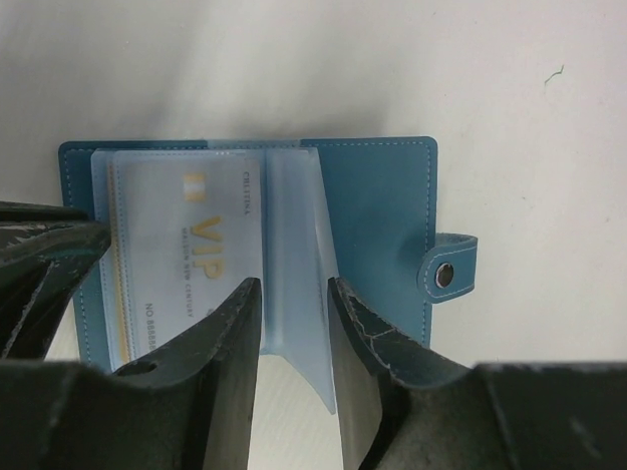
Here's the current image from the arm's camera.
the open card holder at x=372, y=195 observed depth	178 mm.
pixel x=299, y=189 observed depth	173 mm.
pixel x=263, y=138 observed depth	195 mm.
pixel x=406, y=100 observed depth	221 mm.
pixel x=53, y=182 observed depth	167 mm.
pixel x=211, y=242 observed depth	175 mm.
